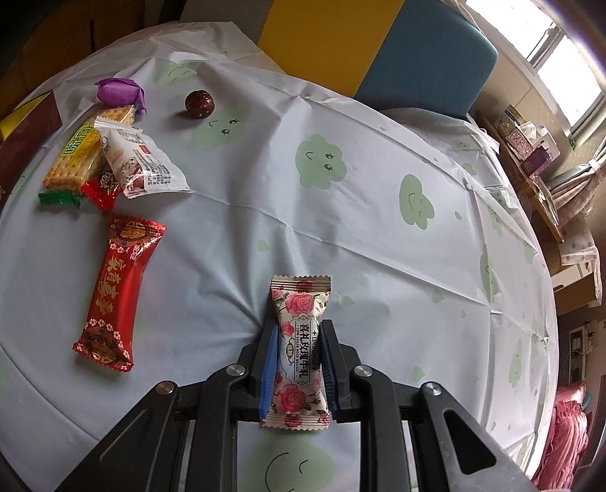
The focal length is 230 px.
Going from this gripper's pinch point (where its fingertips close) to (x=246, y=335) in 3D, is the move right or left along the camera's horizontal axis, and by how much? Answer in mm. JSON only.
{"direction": "left", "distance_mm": 27}

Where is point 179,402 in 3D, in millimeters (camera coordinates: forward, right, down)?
(61, -40, 46)

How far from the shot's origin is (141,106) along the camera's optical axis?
135 mm

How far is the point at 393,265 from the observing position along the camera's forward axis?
157 mm

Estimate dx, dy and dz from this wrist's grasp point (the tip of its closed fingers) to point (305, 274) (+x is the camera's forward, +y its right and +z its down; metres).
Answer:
(0.006, 0.004, -0.030)

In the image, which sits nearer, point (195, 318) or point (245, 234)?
point (195, 318)

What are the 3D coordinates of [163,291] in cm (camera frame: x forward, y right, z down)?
(10.8, -7.1, 1.4)

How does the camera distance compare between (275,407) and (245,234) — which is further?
(245,234)

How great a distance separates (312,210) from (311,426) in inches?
5.18

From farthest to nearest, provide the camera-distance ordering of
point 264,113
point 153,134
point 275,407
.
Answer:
point 264,113 → point 153,134 → point 275,407

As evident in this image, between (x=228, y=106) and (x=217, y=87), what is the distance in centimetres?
4.2

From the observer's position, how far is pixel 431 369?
0.133 metres

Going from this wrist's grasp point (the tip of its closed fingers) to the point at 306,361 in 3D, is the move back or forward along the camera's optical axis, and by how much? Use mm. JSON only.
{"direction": "back", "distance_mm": 25}

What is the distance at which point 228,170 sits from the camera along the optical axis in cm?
14.7

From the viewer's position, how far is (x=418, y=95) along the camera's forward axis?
20.76 inches

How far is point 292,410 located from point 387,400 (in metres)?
0.056

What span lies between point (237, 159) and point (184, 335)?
0.400 ft

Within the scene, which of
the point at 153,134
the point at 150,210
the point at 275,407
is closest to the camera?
the point at 275,407

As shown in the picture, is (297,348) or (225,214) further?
(225,214)

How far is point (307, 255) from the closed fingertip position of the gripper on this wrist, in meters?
0.044

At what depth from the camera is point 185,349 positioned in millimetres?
101

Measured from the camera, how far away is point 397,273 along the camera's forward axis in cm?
15.5

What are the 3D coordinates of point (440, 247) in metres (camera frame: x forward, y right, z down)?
(0.182, 0.129, -0.016)

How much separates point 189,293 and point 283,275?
0.053 metres

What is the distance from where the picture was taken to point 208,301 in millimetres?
114

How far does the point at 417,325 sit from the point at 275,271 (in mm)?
104

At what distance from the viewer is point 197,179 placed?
138mm
